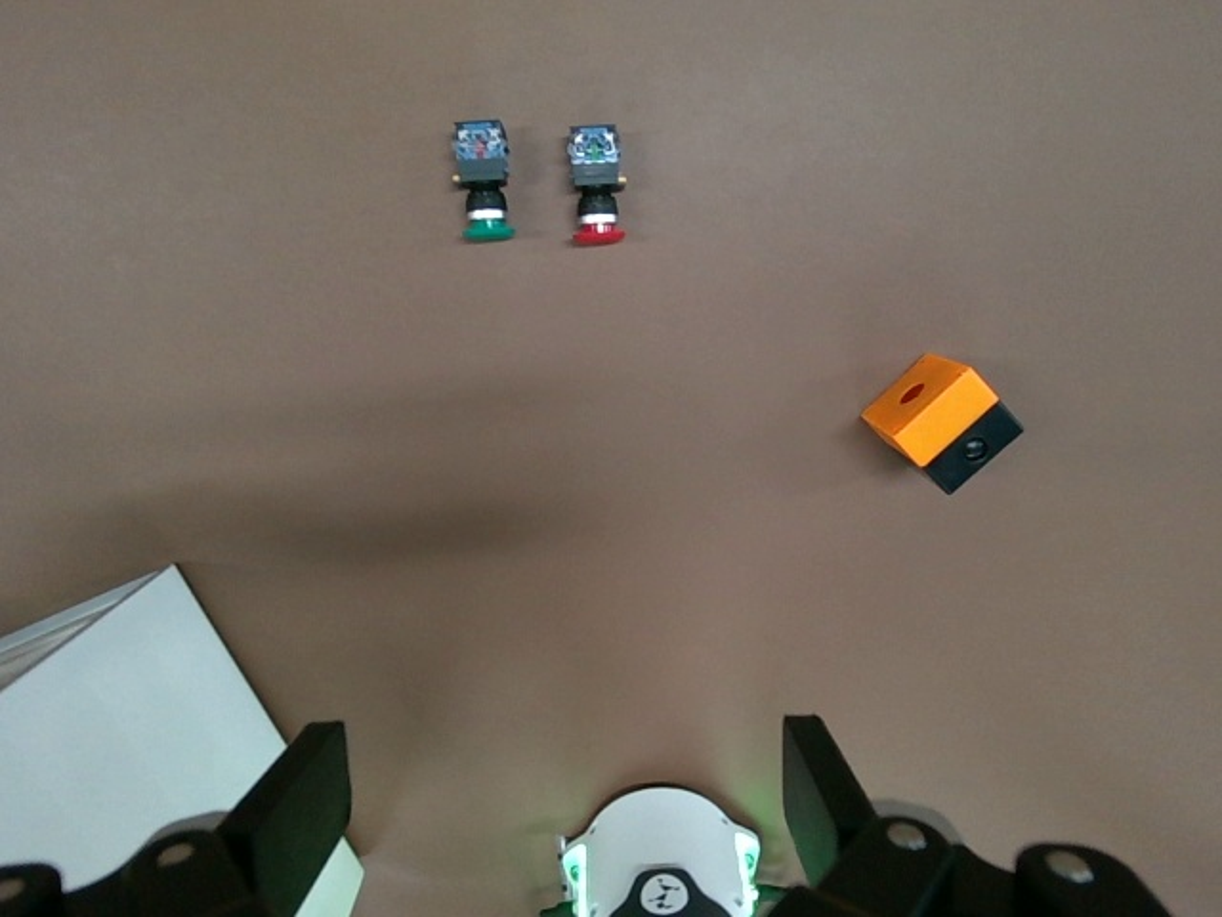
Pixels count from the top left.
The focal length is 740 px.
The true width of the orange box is 0.07 m.
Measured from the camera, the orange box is 0.52 m away.
